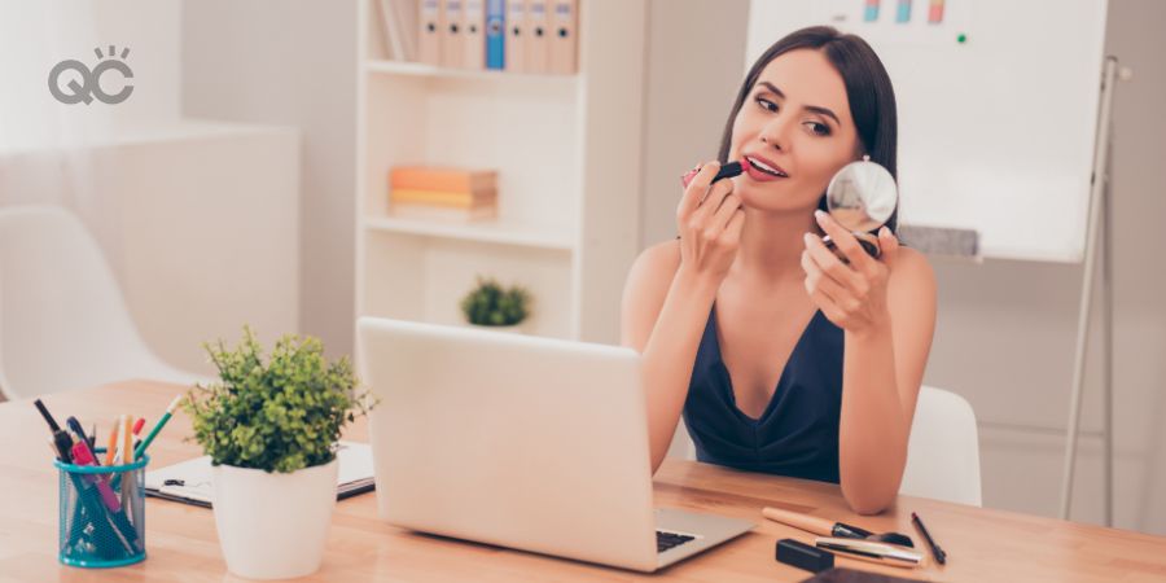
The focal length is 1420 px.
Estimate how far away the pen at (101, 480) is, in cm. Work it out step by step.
Opposite edges: (74, 443), (119, 510)
Actual size parallel to the image plane ≈ 7.4 cm
Size in pixels = √((119 − 74)² + (510 − 443)²) = 81 px
Depth = focal length × actual size / size in pixels = 1420 × 7.4 / 81 = 129.7 cm
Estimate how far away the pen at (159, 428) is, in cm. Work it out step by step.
Opposite edges: (180, 396), (133, 460)
Actual size parallel to the image plane ≈ 7.6 cm
Size in pixels = √((180 − 133)² + (460 − 396)²) = 79 px
Depth = focal length × actual size / size in pixels = 1420 × 7.6 / 79 = 136.6 cm
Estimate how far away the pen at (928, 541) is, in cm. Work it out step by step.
Opposite edges: (910, 515), (945, 564)
Actual size parallel to the image plane ≈ 6.2 cm
Size in pixels = √((945 − 910)² + (564 − 515)²) = 60 px
Depth = focal length × actual size / size in pixels = 1420 × 6.2 / 60 = 146.7 cm
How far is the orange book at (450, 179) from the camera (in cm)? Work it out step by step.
Opposite edges: (388, 175), (498, 183)
Actual size parallel to the image plane ≈ 28.8 cm
Size in pixels = √((498 − 388)² + (183 − 175)²) = 110 px
Depth = focal length × actual size / size in pixels = 1420 × 28.8 / 110 = 371.8 cm
